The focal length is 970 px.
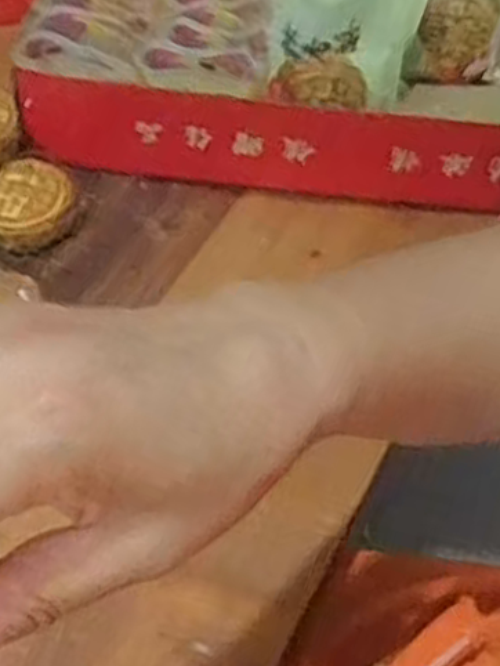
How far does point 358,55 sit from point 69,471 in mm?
437

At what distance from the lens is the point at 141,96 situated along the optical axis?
0.633 m

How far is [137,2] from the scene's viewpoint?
670mm

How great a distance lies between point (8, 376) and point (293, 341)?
3.31 inches

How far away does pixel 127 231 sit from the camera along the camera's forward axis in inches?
26.06

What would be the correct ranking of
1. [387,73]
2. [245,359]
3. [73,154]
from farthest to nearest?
[73,154]
[387,73]
[245,359]

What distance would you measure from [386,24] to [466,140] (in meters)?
0.089

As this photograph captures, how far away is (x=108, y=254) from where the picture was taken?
0.649 metres

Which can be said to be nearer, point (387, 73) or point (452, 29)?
point (387, 73)

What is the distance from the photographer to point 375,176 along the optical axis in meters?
0.659

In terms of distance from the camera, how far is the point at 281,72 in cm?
61.3

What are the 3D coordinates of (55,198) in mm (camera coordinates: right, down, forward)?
(-128, -89, 650)

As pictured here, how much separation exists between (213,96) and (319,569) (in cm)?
30.1

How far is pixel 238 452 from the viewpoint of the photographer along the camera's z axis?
249 millimetres

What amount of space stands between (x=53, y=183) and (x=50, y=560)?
1.481ft

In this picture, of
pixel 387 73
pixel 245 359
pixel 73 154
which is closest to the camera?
pixel 245 359

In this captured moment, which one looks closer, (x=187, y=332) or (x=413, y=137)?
(x=187, y=332)

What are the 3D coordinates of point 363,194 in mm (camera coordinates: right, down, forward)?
(79, -97, 675)

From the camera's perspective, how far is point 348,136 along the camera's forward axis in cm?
63.2

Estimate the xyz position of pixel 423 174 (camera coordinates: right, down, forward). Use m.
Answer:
(0.116, -0.106, 0.649)

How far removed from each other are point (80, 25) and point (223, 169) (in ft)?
0.432

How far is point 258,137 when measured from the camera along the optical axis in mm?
647

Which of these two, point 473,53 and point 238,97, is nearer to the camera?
point 238,97
